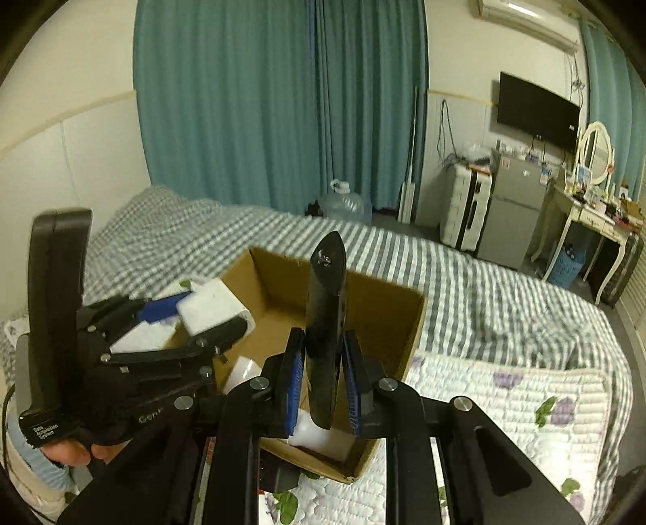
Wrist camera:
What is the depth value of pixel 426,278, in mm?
around 392 millimetres
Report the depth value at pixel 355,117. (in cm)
around 182.1 centimetres
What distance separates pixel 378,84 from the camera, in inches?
around 61.6 inches
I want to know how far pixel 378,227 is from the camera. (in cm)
around 206.3 centimetres
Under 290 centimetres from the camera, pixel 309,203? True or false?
true
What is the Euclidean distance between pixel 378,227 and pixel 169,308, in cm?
around 201.9 centimetres
